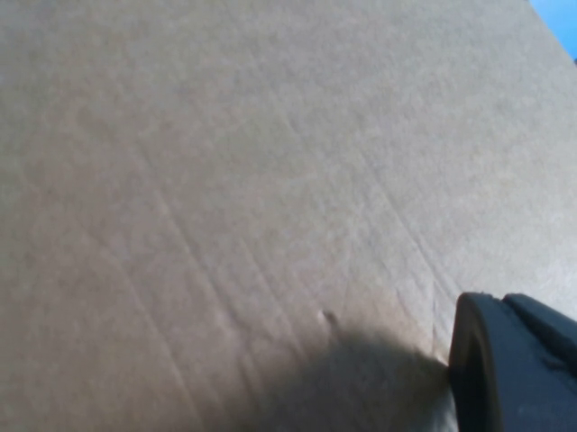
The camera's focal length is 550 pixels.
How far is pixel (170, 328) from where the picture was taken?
Pixel (170, 328) is at a depth of 104 mm.

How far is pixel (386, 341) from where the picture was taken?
Pixel (386, 341) is at a depth of 121 mm.

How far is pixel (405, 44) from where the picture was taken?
Pixel (405, 44) is at a depth of 174 mm.

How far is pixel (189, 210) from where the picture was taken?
Pixel (189, 210) is at a depth of 115 mm.

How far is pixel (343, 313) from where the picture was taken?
Pixel (343, 313) is at a depth of 120 mm.

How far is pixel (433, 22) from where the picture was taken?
Pixel (433, 22) is at a depth of 187 mm.

